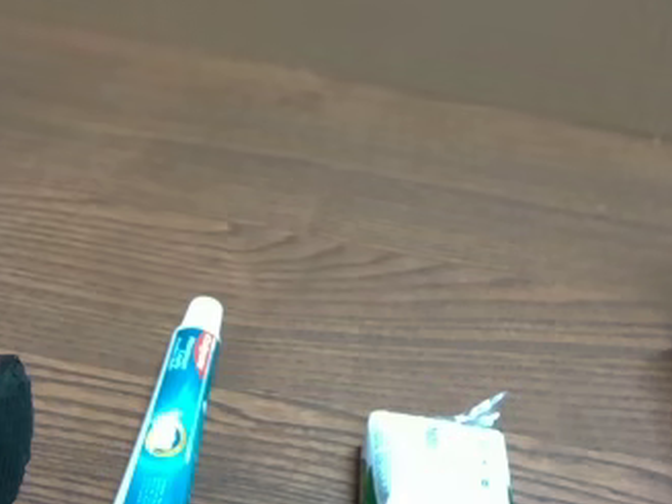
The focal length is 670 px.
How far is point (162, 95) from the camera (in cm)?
52.9
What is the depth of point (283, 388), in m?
0.30
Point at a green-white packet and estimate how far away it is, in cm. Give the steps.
Location: (433, 478)
Edge pixels: (363, 457), (507, 457)
Apparent span = 507 - 363 = 144 px
True span ≈ 5.6 cm
Distance = focal length · true span / apparent span = 670 · 5.6 / 144 = 26.1 cm
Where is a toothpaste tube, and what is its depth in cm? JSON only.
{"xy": [160, 474], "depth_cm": 24.1}
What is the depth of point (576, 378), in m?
0.34
